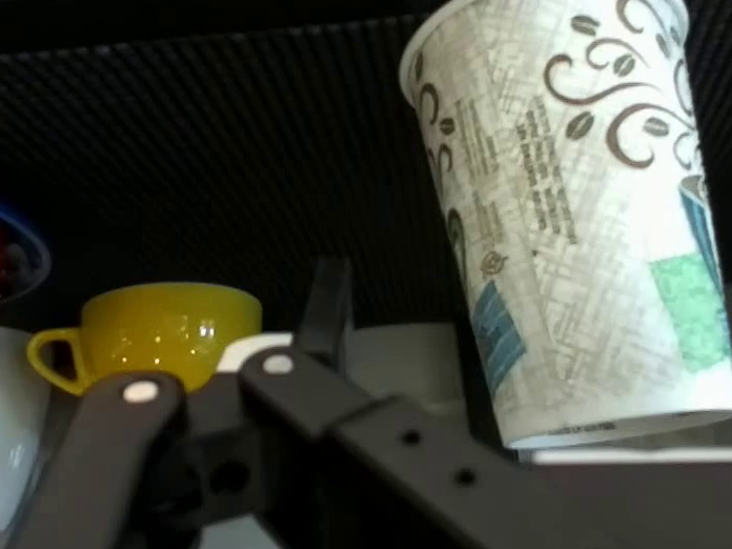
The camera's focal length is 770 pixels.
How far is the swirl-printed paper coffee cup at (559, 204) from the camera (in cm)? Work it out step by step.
Physical size ~ 6.3 cm
Edge pixels: (445, 220), (704, 185)
Size in pixels = sqrt((704 - 445)**2 + (220 - 185)**2) = 261 px
Distance = focal length * physical size / size in pixels = 770 * 6.3 / 261 = 18.6 cm
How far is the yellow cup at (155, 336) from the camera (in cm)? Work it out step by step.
Physical size ~ 11.8 cm
Edge pixels: (29, 343), (259, 332)
Size in pixels = sqrt((259 - 29)**2 + (343 - 332)**2) = 230 px
Distance = focal length * physical size / size in pixels = 770 * 11.8 / 230 = 39.5 cm
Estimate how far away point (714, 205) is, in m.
0.36
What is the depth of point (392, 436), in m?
0.09
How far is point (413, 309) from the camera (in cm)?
43.7
